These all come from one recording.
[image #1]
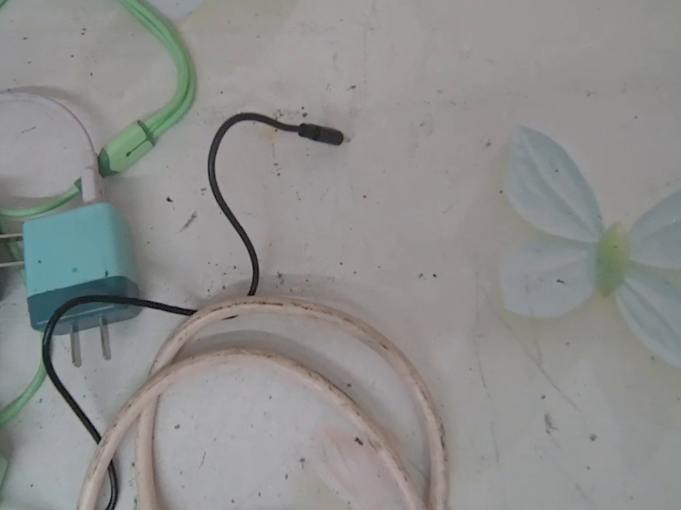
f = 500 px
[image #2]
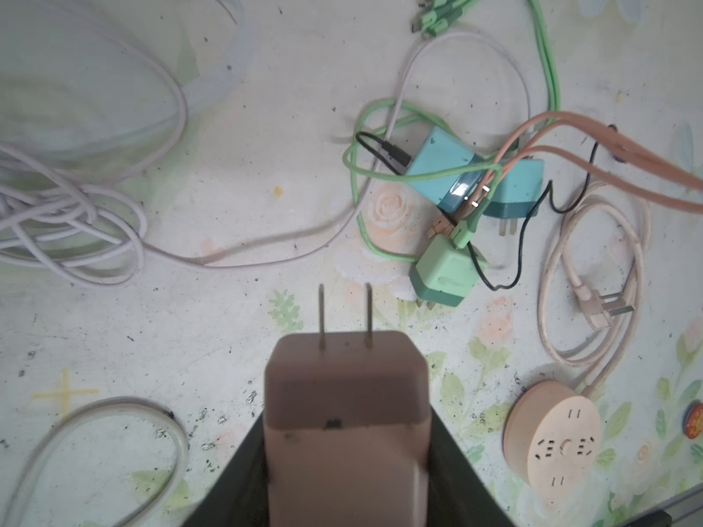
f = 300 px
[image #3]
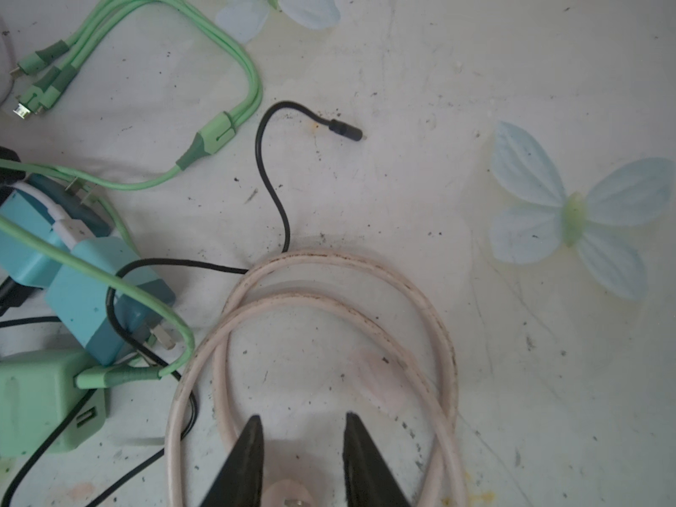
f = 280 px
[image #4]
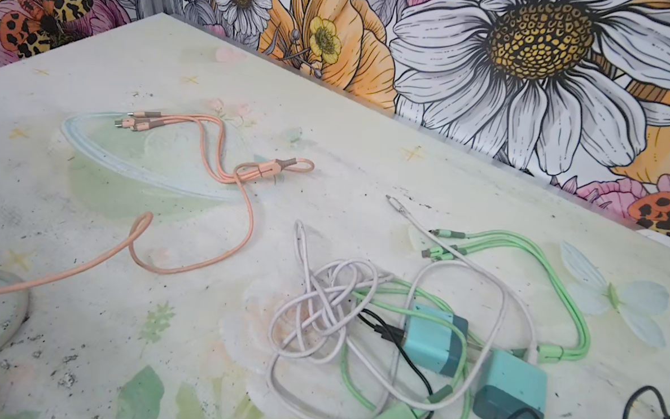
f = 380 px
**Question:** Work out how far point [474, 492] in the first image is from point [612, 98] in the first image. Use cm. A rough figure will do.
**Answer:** About 18 centimetres.

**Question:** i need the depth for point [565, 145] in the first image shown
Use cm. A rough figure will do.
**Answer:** 25 centimetres from the camera.

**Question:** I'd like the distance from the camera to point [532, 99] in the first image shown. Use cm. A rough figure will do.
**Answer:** Its depth is about 26 centimetres.

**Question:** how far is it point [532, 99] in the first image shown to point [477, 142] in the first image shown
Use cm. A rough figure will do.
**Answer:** roughly 3 centimetres

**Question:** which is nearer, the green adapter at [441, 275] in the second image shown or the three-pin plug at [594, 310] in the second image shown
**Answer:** The green adapter is closest.

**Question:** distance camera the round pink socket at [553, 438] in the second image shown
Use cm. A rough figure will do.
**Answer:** Depth: 29 centimetres.

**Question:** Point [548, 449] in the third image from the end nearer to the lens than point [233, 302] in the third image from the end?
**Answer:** No

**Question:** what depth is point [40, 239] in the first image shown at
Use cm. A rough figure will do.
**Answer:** It's roughly 19 centimetres from the lens.

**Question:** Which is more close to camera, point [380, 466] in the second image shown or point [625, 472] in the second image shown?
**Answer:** It's point [380, 466] in the second image shown.

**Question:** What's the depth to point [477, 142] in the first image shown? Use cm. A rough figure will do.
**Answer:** That's 25 centimetres.

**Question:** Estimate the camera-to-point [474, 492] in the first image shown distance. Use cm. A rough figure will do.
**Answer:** It's 21 centimetres away.

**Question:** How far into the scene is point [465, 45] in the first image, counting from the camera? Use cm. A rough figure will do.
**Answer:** Point [465, 45] in the first image sits about 26 centimetres away.

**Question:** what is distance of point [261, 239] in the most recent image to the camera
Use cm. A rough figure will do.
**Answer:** Looks like 37 centimetres.

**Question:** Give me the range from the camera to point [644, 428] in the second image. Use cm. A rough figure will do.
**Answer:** It's about 39 centimetres away.

